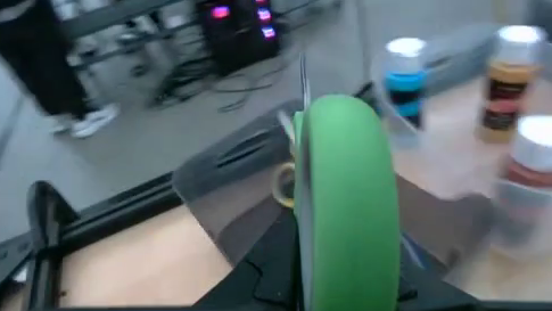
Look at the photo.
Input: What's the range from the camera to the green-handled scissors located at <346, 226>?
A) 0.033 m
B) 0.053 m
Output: B
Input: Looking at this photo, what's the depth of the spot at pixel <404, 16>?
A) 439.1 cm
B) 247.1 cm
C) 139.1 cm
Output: B
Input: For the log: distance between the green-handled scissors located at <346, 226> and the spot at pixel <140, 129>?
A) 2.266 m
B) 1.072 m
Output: A
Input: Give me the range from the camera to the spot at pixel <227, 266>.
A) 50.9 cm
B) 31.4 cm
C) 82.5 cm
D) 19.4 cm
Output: B
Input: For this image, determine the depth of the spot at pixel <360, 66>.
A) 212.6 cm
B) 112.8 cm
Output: A
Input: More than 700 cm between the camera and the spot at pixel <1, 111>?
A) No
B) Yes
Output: A
